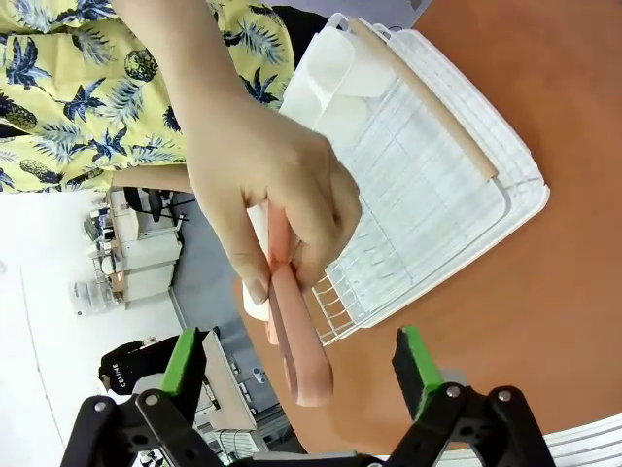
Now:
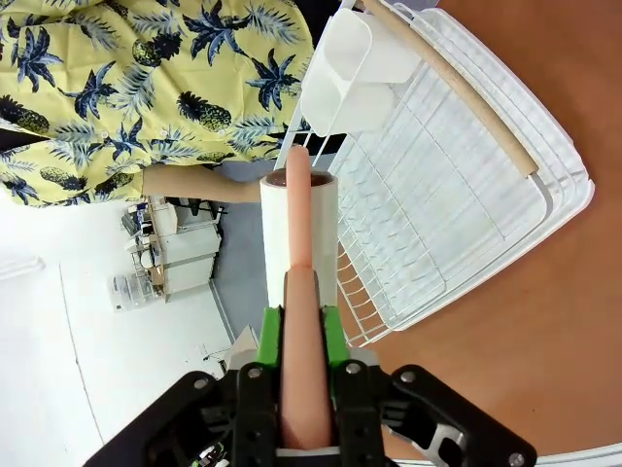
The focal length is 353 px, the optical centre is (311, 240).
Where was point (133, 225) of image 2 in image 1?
[95, 230]
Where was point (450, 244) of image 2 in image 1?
[416, 244]
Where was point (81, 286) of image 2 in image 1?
[42, 291]
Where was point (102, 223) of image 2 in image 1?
[64, 227]
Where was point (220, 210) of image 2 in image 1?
[181, 217]
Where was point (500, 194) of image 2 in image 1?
[463, 198]
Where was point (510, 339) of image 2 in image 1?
[473, 330]
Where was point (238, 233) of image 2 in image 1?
[198, 241]
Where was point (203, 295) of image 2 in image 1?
[163, 303]
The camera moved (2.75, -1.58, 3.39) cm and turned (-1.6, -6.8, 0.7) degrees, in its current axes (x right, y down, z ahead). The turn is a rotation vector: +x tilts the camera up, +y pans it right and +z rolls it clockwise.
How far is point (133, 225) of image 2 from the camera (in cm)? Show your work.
Match in image 1: (95, 230)
Lens distortion: too large to triangulate
Estimated depth: about 432.2 cm
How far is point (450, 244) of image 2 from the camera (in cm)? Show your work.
Match in image 1: (416, 244)
Lens distortion: too large to triangulate
Estimated depth: about 46.3 cm
